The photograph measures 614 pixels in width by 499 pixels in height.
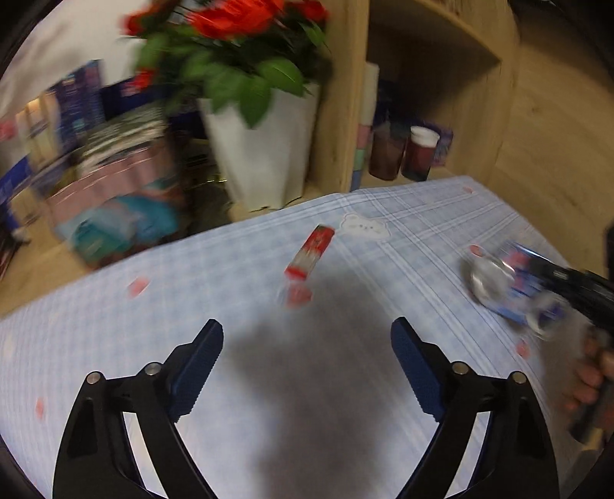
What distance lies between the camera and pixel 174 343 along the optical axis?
7.09 inches

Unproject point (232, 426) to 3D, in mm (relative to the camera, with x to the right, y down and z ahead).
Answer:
(-54, 128, 137)

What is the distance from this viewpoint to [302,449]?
0.127m

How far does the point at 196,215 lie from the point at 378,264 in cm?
28.5

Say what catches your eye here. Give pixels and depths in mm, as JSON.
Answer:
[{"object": "blue checked tablecloth", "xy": [192, 292], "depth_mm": 222}, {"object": "wooden shelf", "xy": [407, 115], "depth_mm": 545}]

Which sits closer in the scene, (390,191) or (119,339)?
(119,339)

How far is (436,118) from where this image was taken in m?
0.515

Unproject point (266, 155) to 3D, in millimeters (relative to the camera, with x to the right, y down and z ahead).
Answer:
(-51, -130, 287)

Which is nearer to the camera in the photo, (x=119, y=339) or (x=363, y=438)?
(x=363, y=438)

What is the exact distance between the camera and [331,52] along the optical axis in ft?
0.761

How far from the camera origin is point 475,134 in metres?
0.432

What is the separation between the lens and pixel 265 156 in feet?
0.945

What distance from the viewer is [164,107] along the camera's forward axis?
29.3 centimetres

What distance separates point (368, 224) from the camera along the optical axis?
30.8 cm

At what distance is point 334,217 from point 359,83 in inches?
7.34

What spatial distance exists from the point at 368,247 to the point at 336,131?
0.569 feet

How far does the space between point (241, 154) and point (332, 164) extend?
14.2 centimetres

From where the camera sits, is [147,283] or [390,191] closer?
[147,283]
